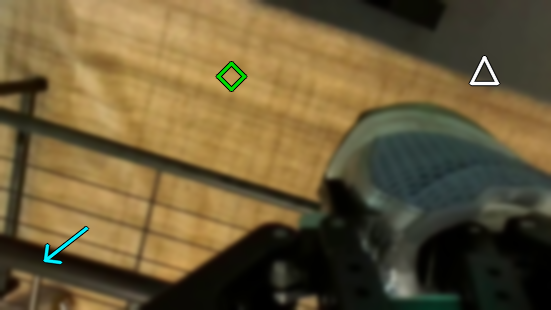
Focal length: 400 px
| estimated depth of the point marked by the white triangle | 110.3 centimetres |
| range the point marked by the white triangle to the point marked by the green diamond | 89.1 centimetres |
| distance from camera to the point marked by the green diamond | 48.2 centimetres |
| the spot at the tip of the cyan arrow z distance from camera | 18.8 centimetres |
